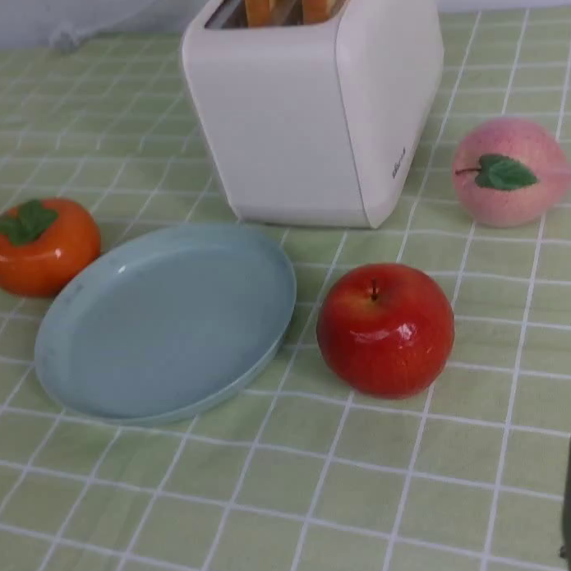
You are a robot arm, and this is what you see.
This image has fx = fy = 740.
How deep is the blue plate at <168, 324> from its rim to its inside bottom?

1.5 centimetres

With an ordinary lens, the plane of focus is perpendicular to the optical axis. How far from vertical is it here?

42°

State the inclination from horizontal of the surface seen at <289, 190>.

90°

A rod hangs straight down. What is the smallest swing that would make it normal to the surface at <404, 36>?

89°

